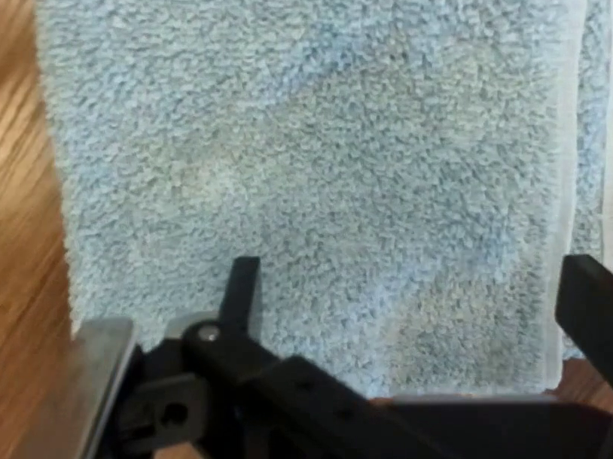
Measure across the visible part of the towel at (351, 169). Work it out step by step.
True size ≈ 16.7 cm
Endpoints: (56, 169), (575, 169)
Size in the image = 575 - 56 = 519 px
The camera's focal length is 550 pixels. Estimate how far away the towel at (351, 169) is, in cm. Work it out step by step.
Distance = focal length · true size / size in the image = 550 · 16.7 / 519 = 17.7 cm
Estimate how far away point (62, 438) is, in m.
0.083
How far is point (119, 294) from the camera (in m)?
0.179
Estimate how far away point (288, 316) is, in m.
0.185
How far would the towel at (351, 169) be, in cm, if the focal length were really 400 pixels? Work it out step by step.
Distance = focal length · true size / size in the image = 400 · 16.7 / 519 = 12.9 cm
